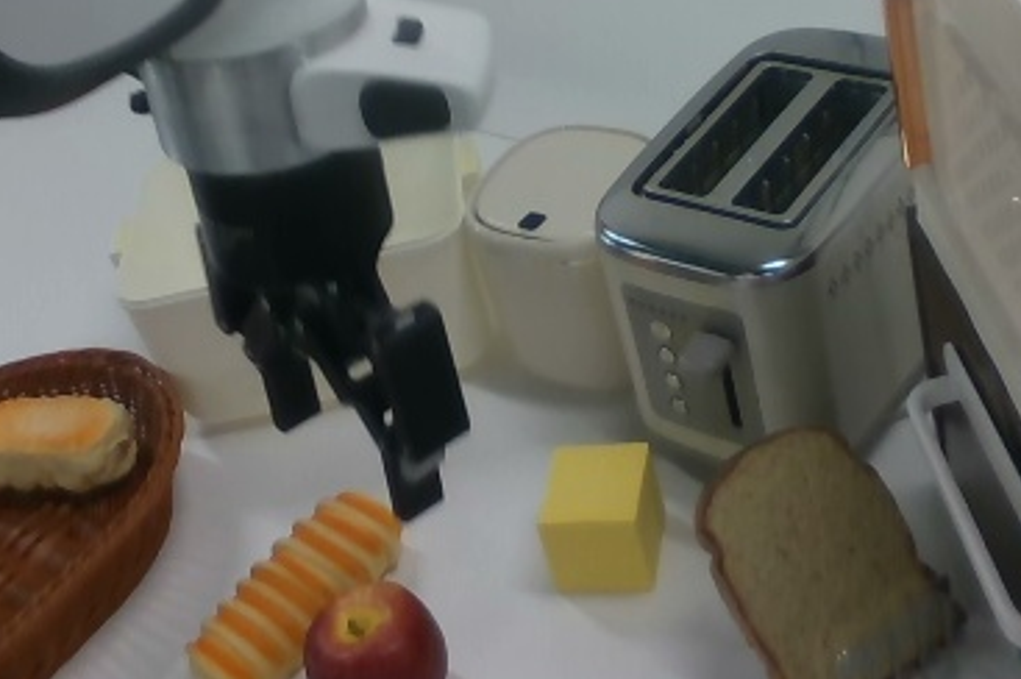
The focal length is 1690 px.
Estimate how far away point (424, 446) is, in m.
0.65
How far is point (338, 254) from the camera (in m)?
0.64
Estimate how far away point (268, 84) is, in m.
0.59
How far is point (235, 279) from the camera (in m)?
0.65
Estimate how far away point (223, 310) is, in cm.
74.0
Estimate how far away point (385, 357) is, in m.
0.63
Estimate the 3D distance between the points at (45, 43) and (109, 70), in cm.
2.8
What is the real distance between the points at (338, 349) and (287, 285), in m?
0.04
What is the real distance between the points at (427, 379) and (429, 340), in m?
0.01
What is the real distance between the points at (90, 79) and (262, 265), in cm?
12.4
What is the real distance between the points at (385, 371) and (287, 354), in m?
0.12
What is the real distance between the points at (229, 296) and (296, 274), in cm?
10.6
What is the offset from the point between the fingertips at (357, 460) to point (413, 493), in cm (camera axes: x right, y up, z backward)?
2.7, -0.4, 4.8
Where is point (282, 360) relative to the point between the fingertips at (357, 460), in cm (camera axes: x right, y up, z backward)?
-3.4, 4.1, -1.3
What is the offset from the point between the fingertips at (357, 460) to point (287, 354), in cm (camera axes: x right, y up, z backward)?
-3.2, 4.4, -1.4
